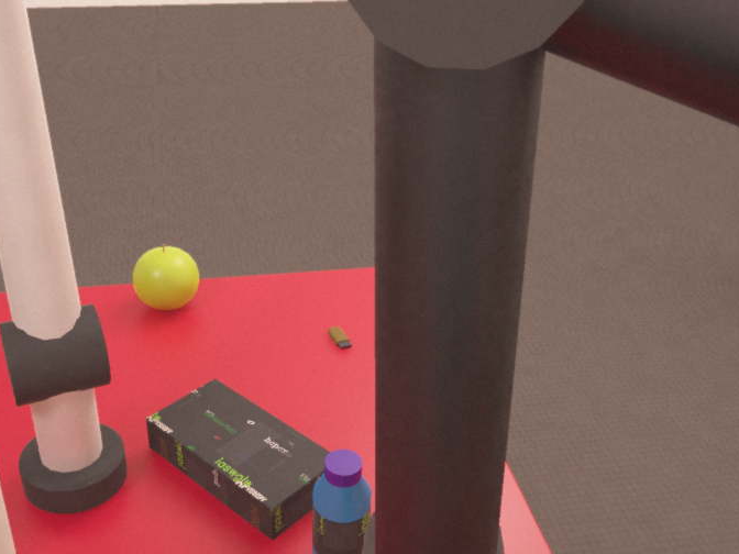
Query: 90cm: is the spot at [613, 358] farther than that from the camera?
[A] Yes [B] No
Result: A
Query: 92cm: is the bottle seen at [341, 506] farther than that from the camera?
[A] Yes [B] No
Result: B
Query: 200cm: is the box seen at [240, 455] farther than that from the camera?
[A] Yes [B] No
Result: B
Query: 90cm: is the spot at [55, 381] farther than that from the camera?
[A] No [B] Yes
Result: A
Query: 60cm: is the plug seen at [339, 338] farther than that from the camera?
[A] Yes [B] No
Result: A
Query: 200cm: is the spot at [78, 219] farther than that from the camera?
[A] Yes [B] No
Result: A
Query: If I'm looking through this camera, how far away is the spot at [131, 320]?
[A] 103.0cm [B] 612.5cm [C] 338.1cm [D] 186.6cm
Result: A
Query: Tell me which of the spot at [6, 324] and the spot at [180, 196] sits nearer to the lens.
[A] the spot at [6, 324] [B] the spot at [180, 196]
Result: A
